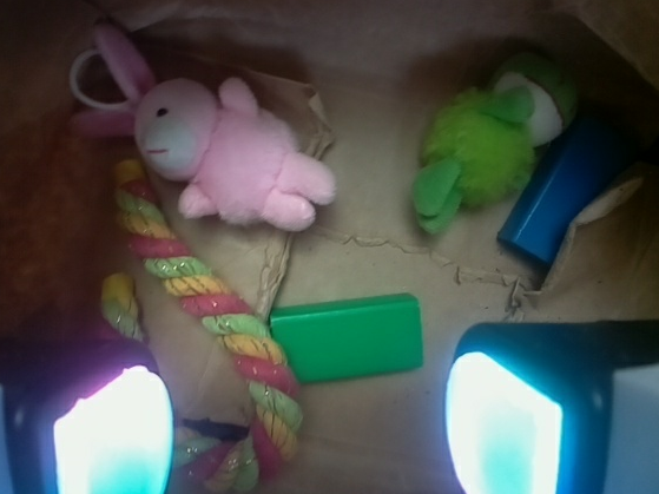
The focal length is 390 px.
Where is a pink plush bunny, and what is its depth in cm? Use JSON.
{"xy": [228, 162], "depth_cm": 14.5}
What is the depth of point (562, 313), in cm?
17.2
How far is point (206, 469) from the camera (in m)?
0.149
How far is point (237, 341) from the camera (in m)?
0.147
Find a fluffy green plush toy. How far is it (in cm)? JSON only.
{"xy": [487, 150], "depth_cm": 14.0}
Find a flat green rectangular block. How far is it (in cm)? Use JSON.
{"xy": [348, 336], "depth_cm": 16.5}
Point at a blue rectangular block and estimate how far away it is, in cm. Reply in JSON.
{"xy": [558, 191], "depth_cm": 15.8}
